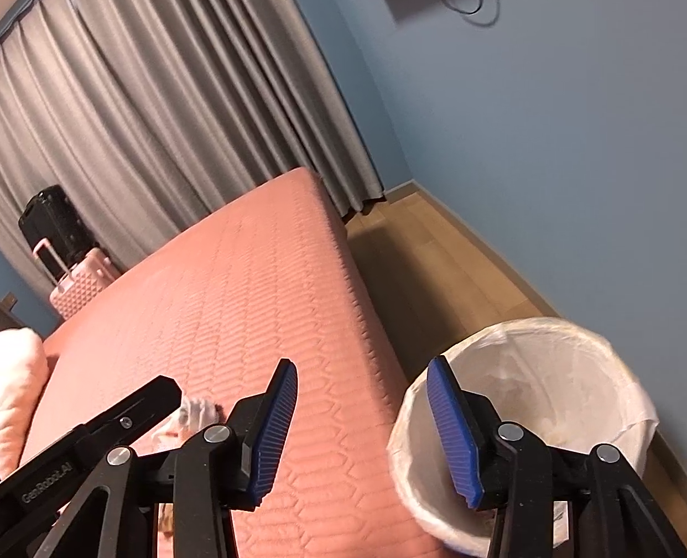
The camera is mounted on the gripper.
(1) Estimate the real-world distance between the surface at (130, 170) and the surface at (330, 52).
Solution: It comes to 3.8 ft.
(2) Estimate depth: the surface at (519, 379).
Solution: Roughly 1.1 ft from the viewpoint.
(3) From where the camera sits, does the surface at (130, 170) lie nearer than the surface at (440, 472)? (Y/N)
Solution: N
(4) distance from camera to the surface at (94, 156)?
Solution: About 4.5 ft from the camera.
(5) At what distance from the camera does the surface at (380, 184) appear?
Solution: Roughly 5.9 ft from the viewpoint.
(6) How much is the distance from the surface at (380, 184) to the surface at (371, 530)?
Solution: Approximately 5.6 ft.
